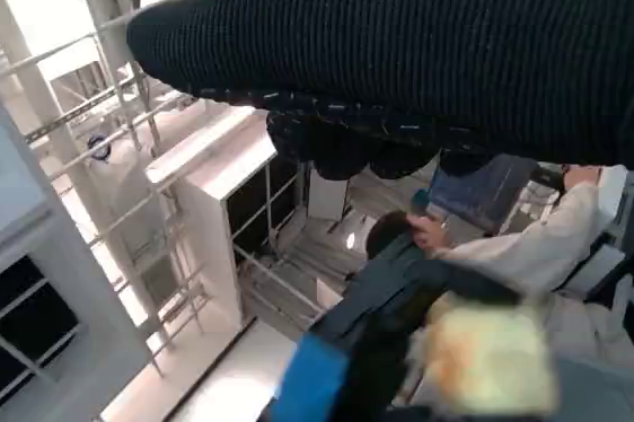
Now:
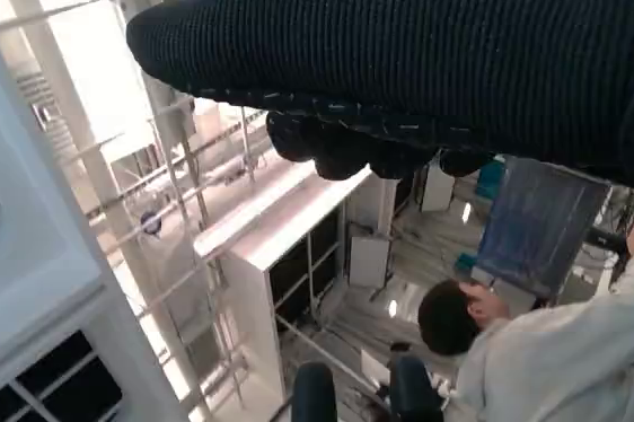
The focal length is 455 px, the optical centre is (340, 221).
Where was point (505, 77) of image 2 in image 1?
on the gripper
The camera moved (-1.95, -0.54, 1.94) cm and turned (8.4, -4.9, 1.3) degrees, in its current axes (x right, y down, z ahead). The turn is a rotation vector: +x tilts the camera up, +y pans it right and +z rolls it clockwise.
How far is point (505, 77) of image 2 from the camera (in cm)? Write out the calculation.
Same point in image 1: it moves with the camera, so can't triangulate
Estimated depth ≈ 6.2 cm
